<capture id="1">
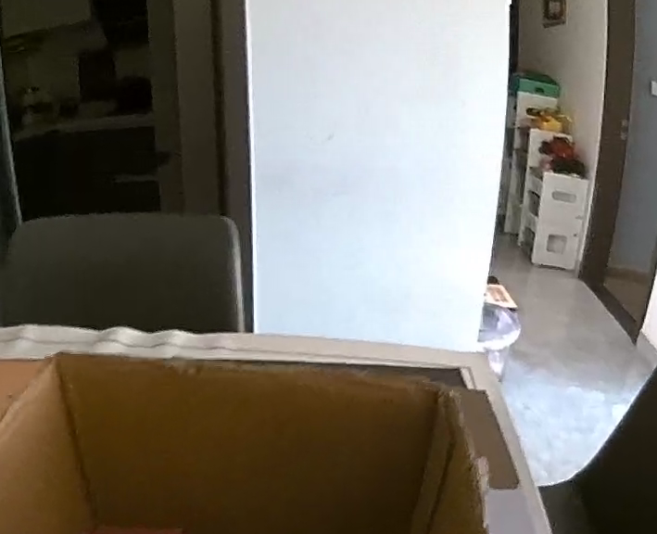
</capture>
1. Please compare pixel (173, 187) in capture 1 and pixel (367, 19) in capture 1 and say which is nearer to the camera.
pixel (367, 19) in capture 1
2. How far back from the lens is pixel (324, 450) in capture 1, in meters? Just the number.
0.32
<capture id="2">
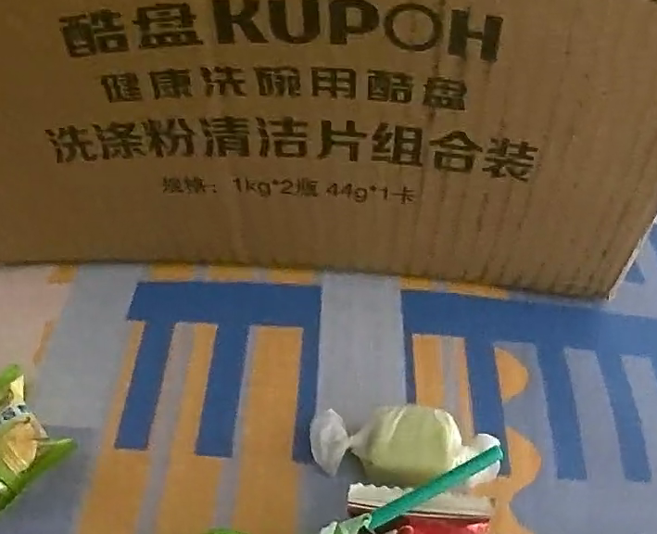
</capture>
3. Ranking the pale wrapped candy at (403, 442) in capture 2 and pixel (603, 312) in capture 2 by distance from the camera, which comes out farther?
pixel (603, 312) in capture 2
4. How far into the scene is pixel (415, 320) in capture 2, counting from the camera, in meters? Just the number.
0.18
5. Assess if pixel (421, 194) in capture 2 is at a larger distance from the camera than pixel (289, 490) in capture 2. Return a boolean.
true
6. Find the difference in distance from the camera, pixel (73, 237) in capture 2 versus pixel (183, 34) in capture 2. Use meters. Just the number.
0.05
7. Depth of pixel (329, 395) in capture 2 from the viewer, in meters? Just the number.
0.16
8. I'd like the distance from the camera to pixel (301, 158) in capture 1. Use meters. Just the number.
1.37
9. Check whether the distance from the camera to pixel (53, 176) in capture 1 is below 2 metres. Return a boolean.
false
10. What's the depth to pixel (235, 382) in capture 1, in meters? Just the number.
0.31
